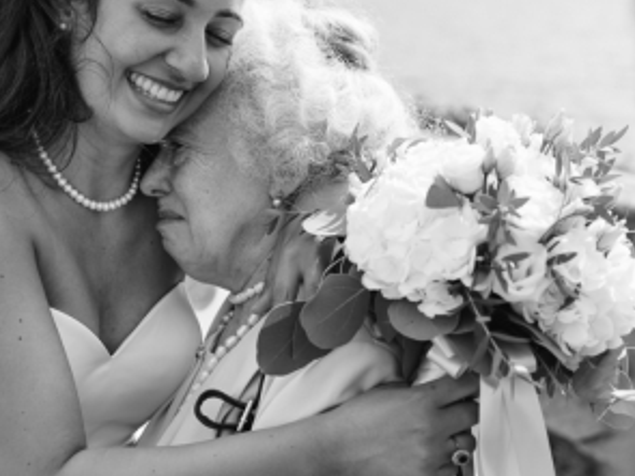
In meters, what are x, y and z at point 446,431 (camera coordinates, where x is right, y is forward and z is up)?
(0.23, 2.24, -0.34)

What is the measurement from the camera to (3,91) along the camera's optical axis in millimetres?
2549

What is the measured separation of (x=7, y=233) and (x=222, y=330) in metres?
0.49

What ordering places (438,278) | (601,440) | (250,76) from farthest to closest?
(601,440) > (250,76) > (438,278)

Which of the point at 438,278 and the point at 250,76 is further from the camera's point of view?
the point at 250,76

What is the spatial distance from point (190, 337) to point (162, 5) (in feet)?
2.35

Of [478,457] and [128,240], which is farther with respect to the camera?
[128,240]

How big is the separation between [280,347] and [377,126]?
0.53 metres

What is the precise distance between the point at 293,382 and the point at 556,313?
50 cm

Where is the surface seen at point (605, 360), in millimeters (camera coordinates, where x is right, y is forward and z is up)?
(510, 2296, -220)

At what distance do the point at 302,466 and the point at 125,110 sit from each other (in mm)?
850

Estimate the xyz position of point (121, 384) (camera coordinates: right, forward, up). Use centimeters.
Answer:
(-41, 254, -30)

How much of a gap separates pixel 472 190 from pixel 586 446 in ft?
12.5

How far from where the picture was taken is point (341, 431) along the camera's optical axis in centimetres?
221

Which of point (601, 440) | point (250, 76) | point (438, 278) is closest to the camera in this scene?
point (438, 278)

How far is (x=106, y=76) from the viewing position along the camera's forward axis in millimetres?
2586

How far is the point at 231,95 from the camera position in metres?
2.61

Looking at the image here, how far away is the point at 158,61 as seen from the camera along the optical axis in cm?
256

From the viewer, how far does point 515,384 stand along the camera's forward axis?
7.34ft

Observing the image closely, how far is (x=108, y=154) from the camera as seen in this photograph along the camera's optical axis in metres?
2.65

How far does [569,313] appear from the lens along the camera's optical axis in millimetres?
2152

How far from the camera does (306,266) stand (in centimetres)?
238
